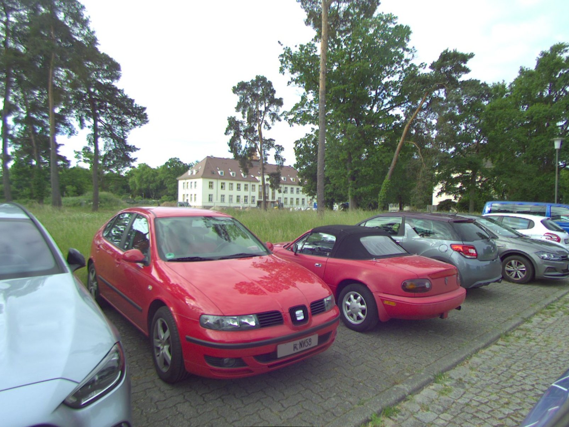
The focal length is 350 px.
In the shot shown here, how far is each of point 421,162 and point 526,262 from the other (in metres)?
37.3

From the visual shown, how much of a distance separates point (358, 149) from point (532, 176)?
30.0 meters

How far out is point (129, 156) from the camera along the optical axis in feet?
142

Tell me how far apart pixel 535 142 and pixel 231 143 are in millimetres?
46881

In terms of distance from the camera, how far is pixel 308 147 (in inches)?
2859

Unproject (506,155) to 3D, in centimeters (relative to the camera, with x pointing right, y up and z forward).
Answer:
(3659, 921, 5864)

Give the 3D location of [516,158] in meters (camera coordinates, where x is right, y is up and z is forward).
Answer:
(38.48, 8.70, 58.97)

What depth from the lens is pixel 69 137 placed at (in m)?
42.2

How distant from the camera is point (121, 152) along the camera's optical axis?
43280 mm

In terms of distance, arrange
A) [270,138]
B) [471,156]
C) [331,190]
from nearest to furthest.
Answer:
[471,156]
[270,138]
[331,190]

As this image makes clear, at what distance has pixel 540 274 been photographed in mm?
7629

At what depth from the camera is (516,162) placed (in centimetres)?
5035

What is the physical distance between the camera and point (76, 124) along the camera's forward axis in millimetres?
37561

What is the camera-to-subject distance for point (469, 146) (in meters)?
51.5

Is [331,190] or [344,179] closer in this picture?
[344,179]

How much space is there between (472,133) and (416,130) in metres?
13.2

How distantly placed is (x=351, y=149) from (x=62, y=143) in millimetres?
36987

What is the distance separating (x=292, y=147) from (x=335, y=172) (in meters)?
31.4

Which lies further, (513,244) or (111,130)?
(111,130)

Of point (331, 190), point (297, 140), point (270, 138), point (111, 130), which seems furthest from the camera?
point (297, 140)

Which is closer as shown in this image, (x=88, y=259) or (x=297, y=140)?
(x=88, y=259)

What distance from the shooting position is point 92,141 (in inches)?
1526

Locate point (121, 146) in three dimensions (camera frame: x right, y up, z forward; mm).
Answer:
(-20569, 8200, 44225)
